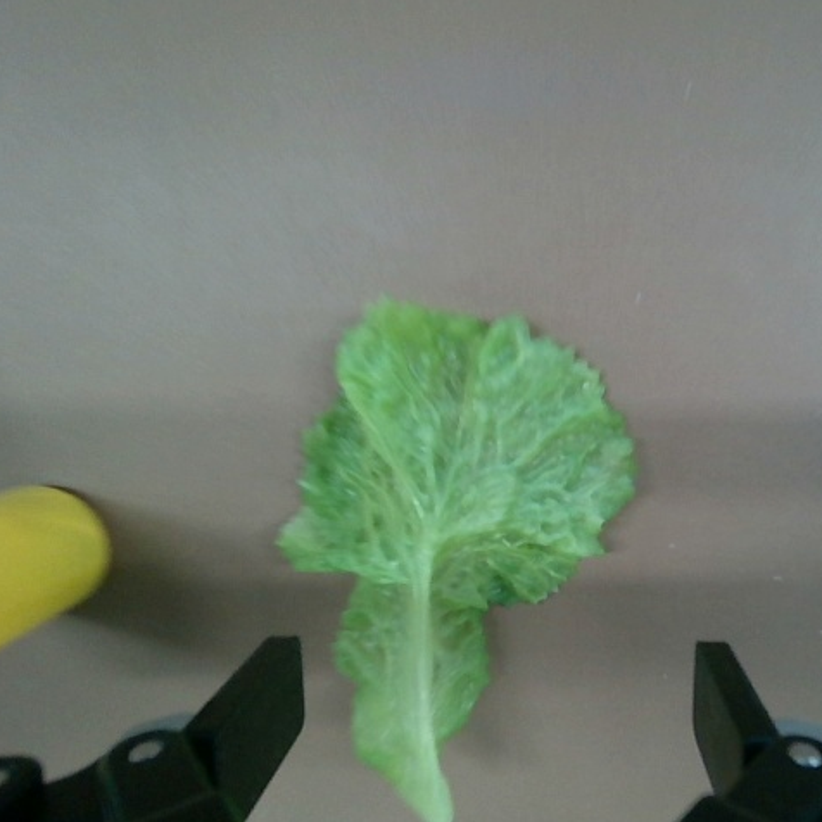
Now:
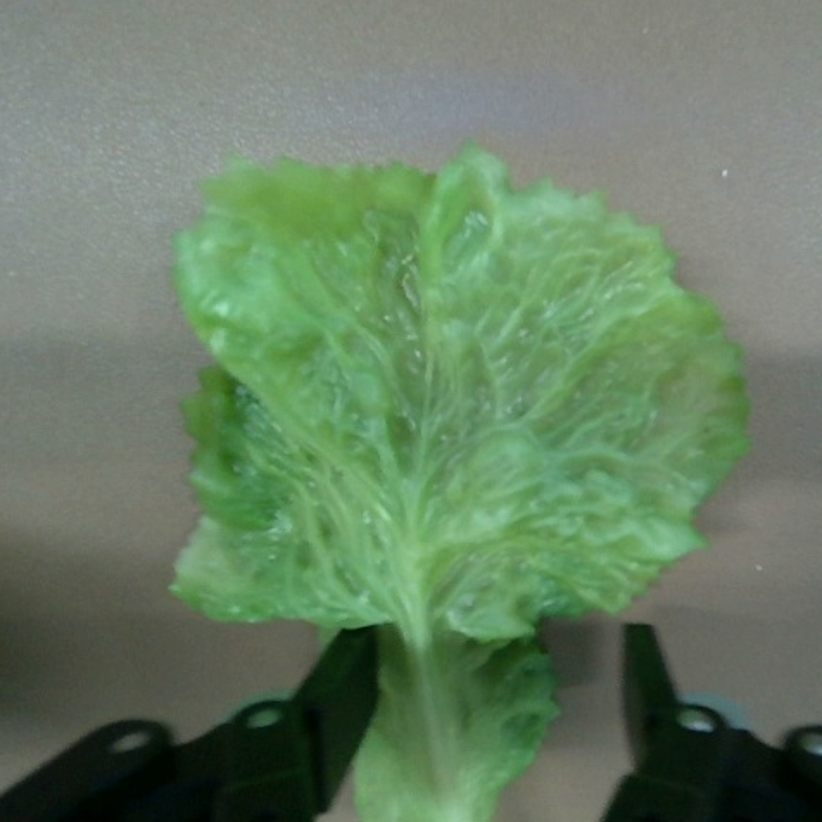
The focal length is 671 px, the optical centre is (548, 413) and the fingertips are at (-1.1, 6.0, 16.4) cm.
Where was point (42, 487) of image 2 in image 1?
[205, 488]
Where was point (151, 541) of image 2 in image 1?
[263, 523]
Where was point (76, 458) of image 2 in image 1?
[232, 470]
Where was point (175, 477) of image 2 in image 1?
[287, 484]
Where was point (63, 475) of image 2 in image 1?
[218, 481]
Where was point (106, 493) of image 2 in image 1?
[242, 492]
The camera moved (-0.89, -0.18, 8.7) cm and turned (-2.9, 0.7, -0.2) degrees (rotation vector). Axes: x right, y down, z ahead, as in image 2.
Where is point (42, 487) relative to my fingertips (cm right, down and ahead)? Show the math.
Match in image 1: (205, 488)
Lens distortion: small
Without the rotation = (205, 488) rotated by (2.9, -0.7, 0.2) degrees = (196, 453)
Disparity in x = 196 - 42 = 154 px
Pixels from centre = 196 - 548 = -352 px
Depth = (focal length * move right - pixels from centre * move ahead) / disparity = (671 * (-0.89) - (-352) * 8.7) / 154 = (-597.19 - (-3062.4)) / 154 = 2465.21 / 154 = 16.0 cm
Right of the camera = (x - centre x) * depth / focal length = (42 - 548) * 16.0 / 671 = -12.1 cm
Down from the camera = (y - centre y) * depth / focal length = (487 - 413) * 16.0 / 671 = 1.8 cm
Offset = (right, down, depth) - fingertips = (-12.1, 1.8, 16.0) - (-1.1, 6.0, 16.4) = (-11.0, -4.2, -0.4) cm
Is that point where the fingertips would close? no
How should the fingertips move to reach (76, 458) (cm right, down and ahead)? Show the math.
Match in image 1: (232, 470)
Lens distortion: small
Without the rotation = (232, 470) rotated by (2.9, -0.7, 0.2) degrees = (223, 435)
Disparity in x = 223 - 76 = 147 px
Pixels from centre = 223 - 548 = -325 px
Depth = (focal length * move right - pixels from centre * move ahead) / disparity = (671 * (-0.89) - (-325) * 8.7) / 147 = (-597.19 - (-2827.5)) / 147 = 2230.31 / 147 = 15.2 cm
Right of the camera = (x - centre x) * depth / focal length = (76 - 548) * 15.2 / 671 = -10.7 cm
Down from the camera = (y - centre y) * depth / focal length = (458 - 413) * 15.2 / 671 = 1.0 cm
Offset = (right, down, depth) - fingertips = (-10.7, 1.0, 15.2) - (-1.1, 6.0, 16.4) = (-9.6, -5.0, -1.2) cm
Is that point where the fingertips would close? no
